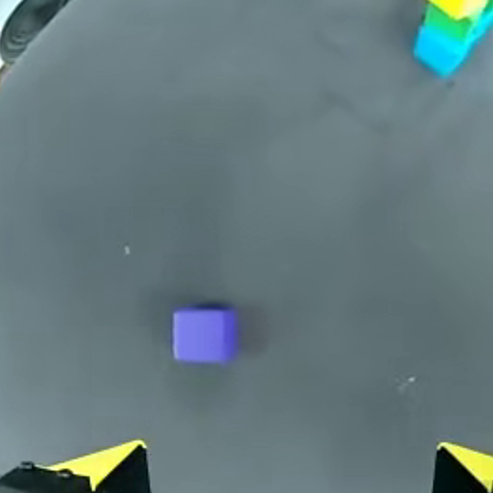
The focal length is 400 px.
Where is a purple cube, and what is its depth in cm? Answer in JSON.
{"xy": [205, 336], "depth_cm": 21.7}
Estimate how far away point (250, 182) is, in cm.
24.4
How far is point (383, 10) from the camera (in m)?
0.234
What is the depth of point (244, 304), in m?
0.244
